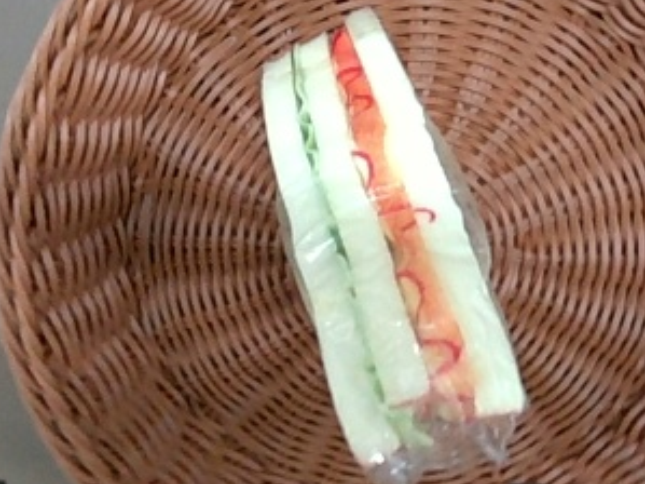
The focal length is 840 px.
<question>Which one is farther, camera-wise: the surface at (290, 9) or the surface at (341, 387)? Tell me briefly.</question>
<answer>The surface at (290, 9), it's more distant.</answer>
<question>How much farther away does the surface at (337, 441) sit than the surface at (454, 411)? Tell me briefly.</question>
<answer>Roughly 12.5 cm.</answer>
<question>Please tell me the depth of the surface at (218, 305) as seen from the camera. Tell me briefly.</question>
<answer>Roughly 32.9 cm.</answer>
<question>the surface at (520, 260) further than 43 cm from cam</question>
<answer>No</answer>
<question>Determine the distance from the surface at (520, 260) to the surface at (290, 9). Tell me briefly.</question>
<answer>Around 12.8 cm, point to point.</answer>
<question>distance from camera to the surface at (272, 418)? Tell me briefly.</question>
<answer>The surface at (272, 418) sits about 33.9 cm away.</answer>
